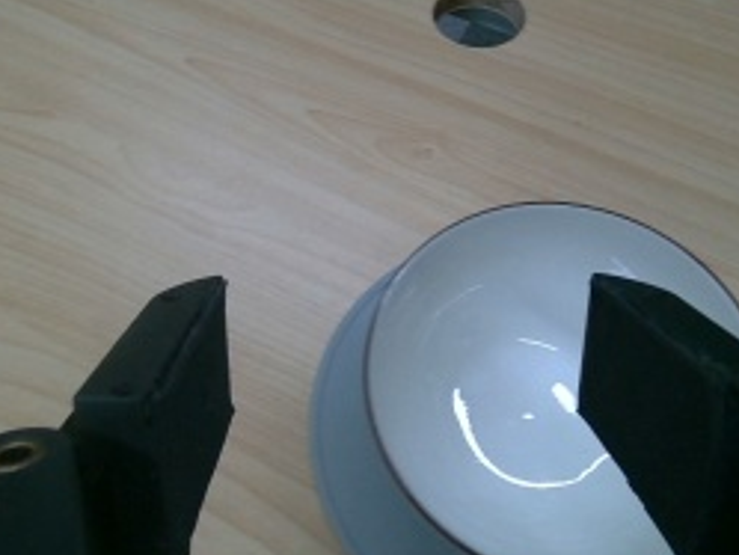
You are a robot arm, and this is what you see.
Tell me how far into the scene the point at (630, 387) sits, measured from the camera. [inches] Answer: 3.5 in.
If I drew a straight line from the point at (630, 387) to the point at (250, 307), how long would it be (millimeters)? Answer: 203 mm.
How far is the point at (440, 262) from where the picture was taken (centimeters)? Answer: 20.2 cm.
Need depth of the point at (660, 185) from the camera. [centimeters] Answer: 29.7 cm.
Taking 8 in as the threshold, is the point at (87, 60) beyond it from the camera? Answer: Yes.
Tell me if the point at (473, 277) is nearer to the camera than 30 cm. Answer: Yes.
